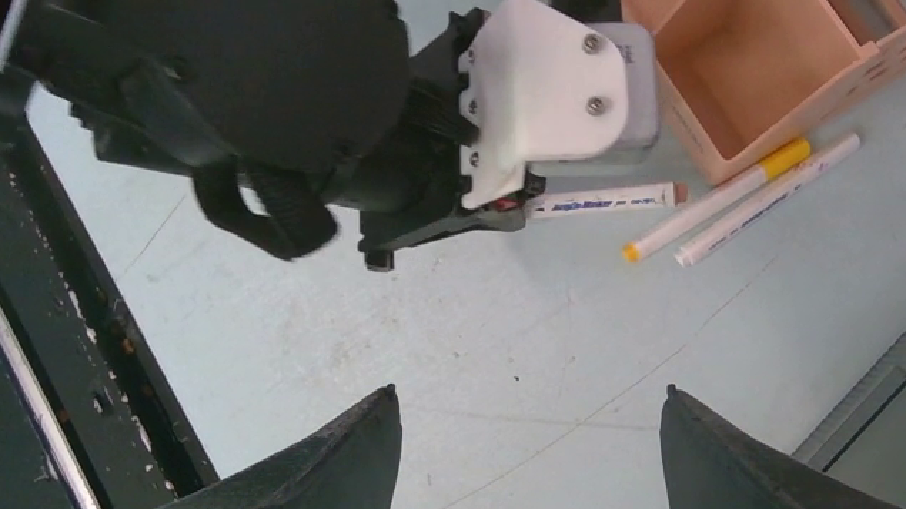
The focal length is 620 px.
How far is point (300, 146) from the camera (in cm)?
13.4
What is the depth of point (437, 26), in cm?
38.8
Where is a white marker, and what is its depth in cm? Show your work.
Position in the image: (776, 194)
Edge pixels: (679, 261), (857, 136)
Apparent span = √((857 - 679)² + (261 - 136)²) = 218 px
Real span ≈ 12.6 cm
Distance = focal length × real span / apparent span = 620 × 12.6 / 218 = 35.8 cm
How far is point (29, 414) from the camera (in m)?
0.392
